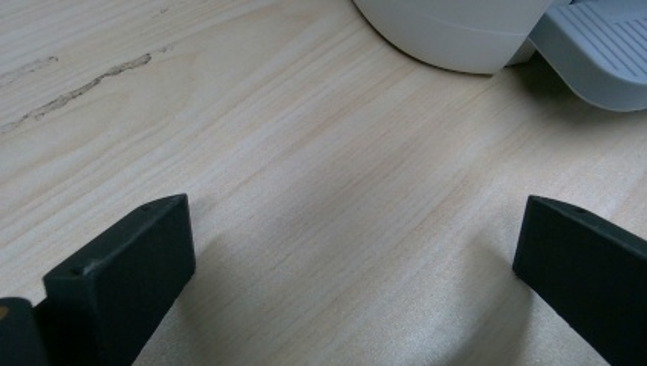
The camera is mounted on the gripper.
**Question:** Camera distance of pixel (407, 43) in cm?
**Answer:** Roughly 12.4 centimeters

**Question:** Find the distance between pixel (208, 166) and the camera. Use cm.
**Answer:** Roughly 11.3 centimeters

**Question:** Please identify which of pixel (326, 144) and pixel (335, 288) is nearest the camera.
**Answer:** Pixel (335, 288)

**Question:** I wonder if pixel (418, 328) is further away from the camera than pixel (641, 146). (yes/no)
**Answer:** No

**Question:** How far away from the viewer does pixel (338, 84) sit in cm?
**Answer:** Roughly 12.9 centimeters

